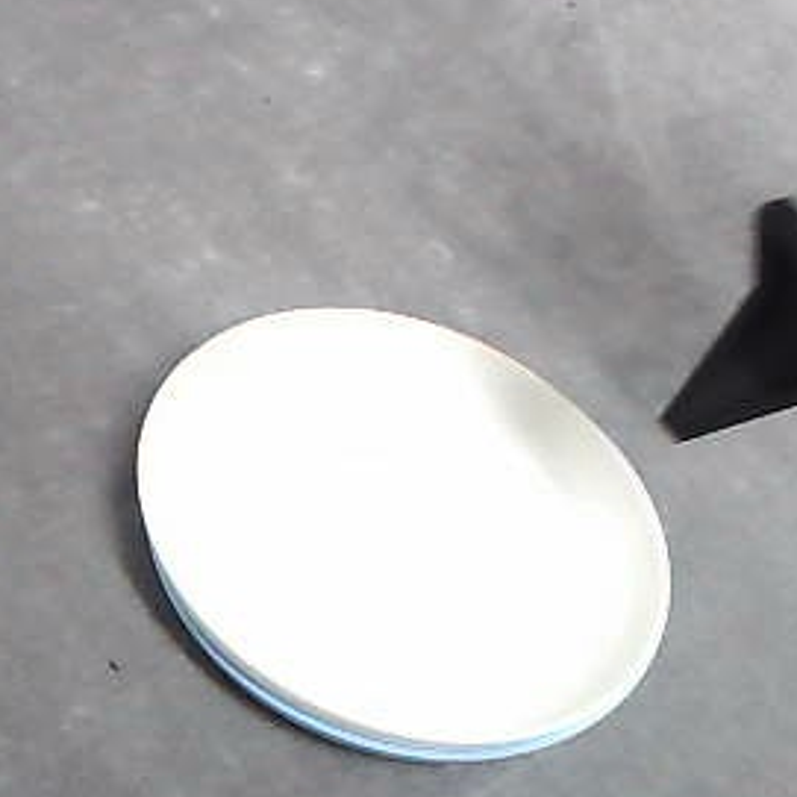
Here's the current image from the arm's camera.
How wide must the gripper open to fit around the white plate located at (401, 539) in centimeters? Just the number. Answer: 20.3
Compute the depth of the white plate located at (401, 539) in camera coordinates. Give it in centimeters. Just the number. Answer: 51.0
